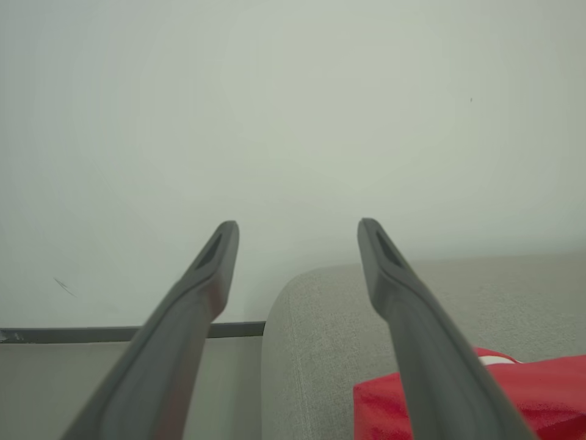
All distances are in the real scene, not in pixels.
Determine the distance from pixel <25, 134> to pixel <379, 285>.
71.0 cm
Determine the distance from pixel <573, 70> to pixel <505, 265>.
38.5 cm
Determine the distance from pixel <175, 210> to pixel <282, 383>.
42.5 cm
